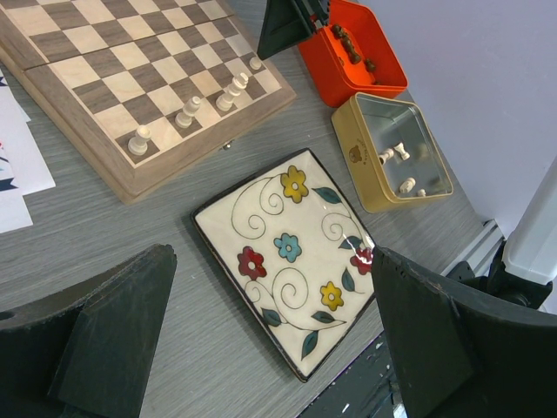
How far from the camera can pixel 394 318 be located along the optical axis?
0.398 ft

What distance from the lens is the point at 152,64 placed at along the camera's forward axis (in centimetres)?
37.0

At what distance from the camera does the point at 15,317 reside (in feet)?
0.235

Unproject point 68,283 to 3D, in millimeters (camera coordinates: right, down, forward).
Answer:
(-174, 60, 278)

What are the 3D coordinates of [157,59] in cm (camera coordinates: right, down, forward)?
(-13.5, -16.7, 37.5)

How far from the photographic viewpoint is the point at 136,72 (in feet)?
1.162

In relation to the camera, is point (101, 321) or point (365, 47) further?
point (365, 47)

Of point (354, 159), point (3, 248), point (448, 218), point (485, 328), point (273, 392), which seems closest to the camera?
point (485, 328)

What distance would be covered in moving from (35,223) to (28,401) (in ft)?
0.873

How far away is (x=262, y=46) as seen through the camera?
1.394ft

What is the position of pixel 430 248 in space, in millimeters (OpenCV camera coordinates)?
(261, 65, 587)

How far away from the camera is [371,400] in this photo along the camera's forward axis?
0.404 meters

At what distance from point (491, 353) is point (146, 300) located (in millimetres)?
101

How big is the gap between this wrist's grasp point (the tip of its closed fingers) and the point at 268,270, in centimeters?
23.3

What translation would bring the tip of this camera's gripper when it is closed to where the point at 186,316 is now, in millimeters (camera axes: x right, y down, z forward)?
(-84, 81, 172)

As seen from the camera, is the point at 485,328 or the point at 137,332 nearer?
the point at 485,328

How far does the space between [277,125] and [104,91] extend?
22.6cm

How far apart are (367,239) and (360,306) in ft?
0.315

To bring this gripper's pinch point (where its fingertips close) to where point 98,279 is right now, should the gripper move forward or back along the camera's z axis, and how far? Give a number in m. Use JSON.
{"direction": "back", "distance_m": 0.048}

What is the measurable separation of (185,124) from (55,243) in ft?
0.548

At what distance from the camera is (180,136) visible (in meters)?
0.358

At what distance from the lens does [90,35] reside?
13.41 inches

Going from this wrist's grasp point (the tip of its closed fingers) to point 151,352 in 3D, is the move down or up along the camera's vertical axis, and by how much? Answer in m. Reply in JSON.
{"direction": "down", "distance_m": 0.033}

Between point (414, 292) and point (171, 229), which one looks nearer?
point (414, 292)

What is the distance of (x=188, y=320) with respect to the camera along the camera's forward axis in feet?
1.054

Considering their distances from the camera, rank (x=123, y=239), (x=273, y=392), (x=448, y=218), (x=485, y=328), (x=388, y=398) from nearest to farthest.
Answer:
(x=485, y=328) → (x=123, y=239) → (x=273, y=392) → (x=388, y=398) → (x=448, y=218)

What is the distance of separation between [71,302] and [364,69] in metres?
0.696
